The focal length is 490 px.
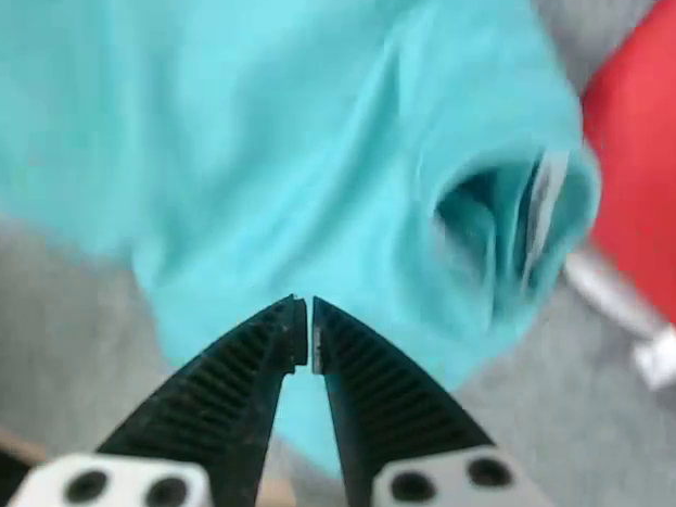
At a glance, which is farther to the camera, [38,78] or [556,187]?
[38,78]

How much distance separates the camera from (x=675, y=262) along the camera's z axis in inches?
5.82

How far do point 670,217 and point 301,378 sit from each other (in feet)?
0.50

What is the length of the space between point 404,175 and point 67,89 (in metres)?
0.12

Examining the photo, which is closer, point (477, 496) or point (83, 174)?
point (477, 496)

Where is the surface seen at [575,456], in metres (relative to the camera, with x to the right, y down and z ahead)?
(0.114, 0.097, 0.239)

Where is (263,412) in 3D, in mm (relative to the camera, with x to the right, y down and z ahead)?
(-15, 32, 101)

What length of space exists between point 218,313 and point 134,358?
4.8 centimetres

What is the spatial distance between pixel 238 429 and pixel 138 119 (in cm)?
13.0

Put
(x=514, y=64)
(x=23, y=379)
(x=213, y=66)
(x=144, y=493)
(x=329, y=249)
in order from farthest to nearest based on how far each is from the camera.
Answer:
(x=23, y=379) > (x=329, y=249) > (x=213, y=66) > (x=514, y=64) > (x=144, y=493)

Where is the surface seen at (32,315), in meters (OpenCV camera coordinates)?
(-0.132, 0.027, 0.213)

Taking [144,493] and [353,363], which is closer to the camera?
[144,493]

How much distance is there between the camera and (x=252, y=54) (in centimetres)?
16.0

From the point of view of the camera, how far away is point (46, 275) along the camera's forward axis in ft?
0.67

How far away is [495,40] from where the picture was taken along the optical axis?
0.15 metres

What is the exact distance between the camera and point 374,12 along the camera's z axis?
155mm

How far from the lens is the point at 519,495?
0.238ft

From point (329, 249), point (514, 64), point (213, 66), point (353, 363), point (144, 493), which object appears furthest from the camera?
point (329, 249)

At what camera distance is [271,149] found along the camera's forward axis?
0.583ft

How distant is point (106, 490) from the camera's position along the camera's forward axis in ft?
0.23

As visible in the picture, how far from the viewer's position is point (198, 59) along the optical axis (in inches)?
6.47

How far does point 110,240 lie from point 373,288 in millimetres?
106
